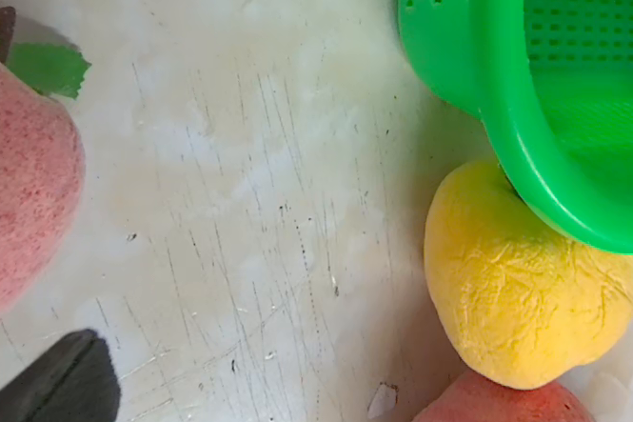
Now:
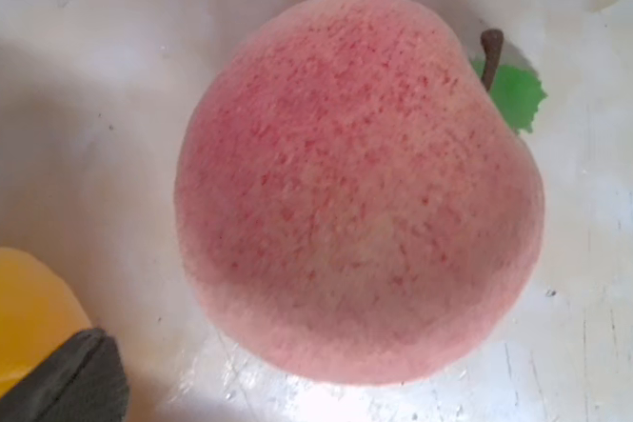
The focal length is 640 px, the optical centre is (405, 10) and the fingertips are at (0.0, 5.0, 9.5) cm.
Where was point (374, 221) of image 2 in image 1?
out of view
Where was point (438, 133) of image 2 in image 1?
out of view
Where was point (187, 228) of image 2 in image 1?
out of view
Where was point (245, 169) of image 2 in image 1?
out of view
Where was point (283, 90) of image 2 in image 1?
out of view
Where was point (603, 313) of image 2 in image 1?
[182, 236]
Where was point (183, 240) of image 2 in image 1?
out of view
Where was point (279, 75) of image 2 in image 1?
out of view
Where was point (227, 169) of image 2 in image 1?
out of view
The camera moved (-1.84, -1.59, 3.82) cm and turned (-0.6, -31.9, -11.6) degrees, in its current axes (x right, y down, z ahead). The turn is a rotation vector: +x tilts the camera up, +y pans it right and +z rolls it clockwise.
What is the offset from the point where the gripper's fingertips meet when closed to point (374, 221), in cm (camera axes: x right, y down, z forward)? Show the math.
Match in image 1: out of view, so can't triangulate
Depth ≈ 10.0 cm
Right of the camera ≈ -0.5 cm
Down from the camera ≈ 3.1 cm
From the fingertips = (right, down, depth) - fingertips = (-0.5, 3.1, 10.0) - (0.0, 5.0, 9.5) = (-0.5, -1.9, 0.5) cm
If I closed now, would that point be between the fingertips? maybe
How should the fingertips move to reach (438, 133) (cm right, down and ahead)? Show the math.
Match in image 1: out of view, so can't triangulate
Depth ≈ 10.5 cm
Right of the camera = (x - centre x) × depth / focal length = (438 - 405) × 10.5 / 640 = 0.5 cm
Down from the camera = (y - centre y) × depth / focal length = (133 - 10) × 10.5 / 640 = 2.0 cm
From the fingertips = (right, down, depth) - fingertips = (0.5, 2.0, 10.5) - (0.0, 5.0, 9.5) = (0.5, -3.0, 1.0) cm
If I closed now, would that point be between the fingertips? no
